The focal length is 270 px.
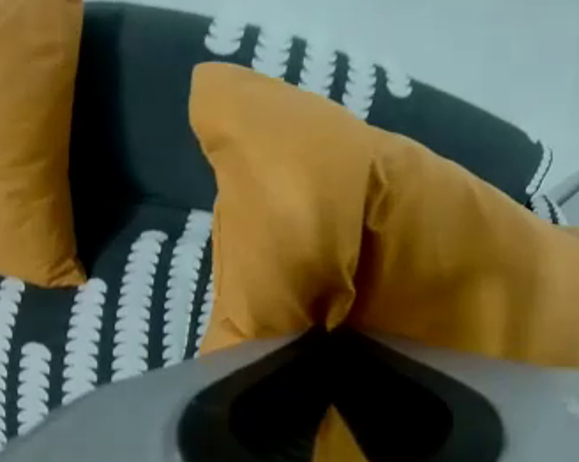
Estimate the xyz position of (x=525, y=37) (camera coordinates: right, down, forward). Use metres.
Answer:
(0.397, -0.323, 0.279)

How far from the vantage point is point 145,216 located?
1.437 ft

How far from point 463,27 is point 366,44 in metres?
0.163

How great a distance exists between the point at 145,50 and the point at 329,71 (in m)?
0.246

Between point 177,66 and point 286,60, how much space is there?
144 millimetres

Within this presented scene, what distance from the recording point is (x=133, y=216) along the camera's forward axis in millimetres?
430

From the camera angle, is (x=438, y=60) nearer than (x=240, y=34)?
No

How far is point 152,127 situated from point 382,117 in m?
0.339

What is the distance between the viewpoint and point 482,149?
1.359ft

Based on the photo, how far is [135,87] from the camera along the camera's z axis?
308 mm

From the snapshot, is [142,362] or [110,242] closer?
[142,362]

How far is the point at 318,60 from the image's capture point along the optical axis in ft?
1.025

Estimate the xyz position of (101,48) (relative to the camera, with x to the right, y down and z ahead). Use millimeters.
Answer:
(-257, -233, 270)

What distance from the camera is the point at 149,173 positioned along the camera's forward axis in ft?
1.336

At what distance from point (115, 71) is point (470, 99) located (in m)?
0.588

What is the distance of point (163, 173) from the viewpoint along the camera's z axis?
0.408 meters

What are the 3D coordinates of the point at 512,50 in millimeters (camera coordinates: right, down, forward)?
(382, -307, 302)

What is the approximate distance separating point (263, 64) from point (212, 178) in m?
0.195

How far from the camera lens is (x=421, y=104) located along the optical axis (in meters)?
0.357

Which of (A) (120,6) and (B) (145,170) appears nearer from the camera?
(A) (120,6)

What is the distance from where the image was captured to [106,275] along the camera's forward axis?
36.5 cm
